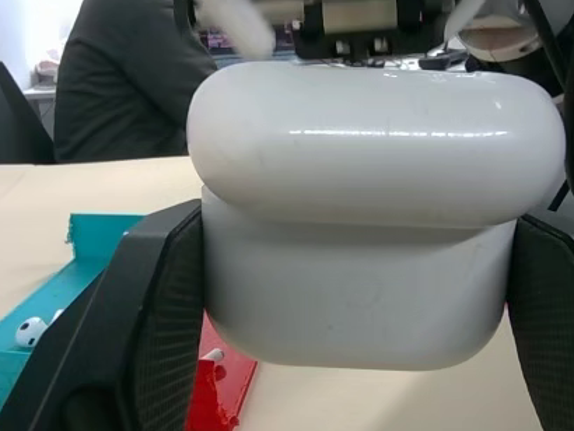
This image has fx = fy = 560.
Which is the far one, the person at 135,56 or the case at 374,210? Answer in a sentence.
Seen from the camera, of the person at 135,56 and the case at 374,210 the further one is the person.
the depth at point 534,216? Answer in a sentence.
Relative to the camera, point 534,216 sits at a depth of 0.084 meters.
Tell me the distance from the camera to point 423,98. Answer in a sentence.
Seen from the camera, point 423,98 lies at a depth of 0.076 meters.
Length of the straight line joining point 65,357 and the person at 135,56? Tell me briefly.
From point 65,357 to the person at 135,56 it is 0.936 meters.
